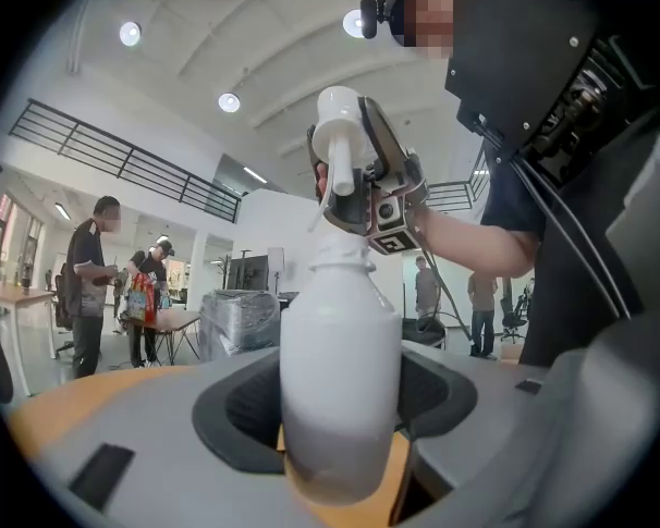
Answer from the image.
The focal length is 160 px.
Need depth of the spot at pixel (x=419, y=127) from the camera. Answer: It's roughly 4.350m from the lens.
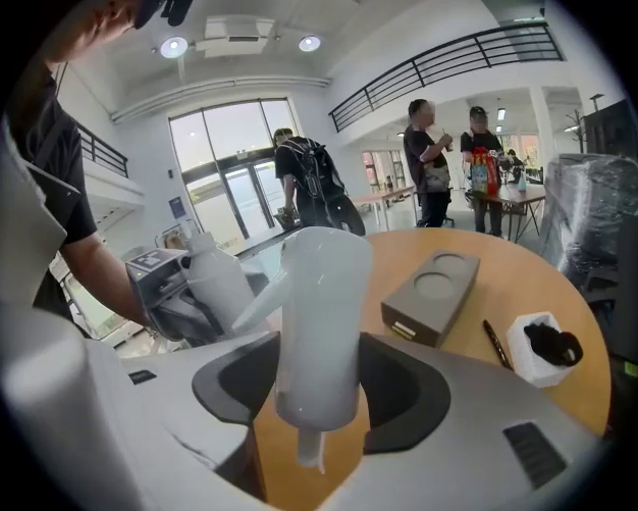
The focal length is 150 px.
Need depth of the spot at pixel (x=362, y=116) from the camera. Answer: It's roughly 4.256m from the lens.
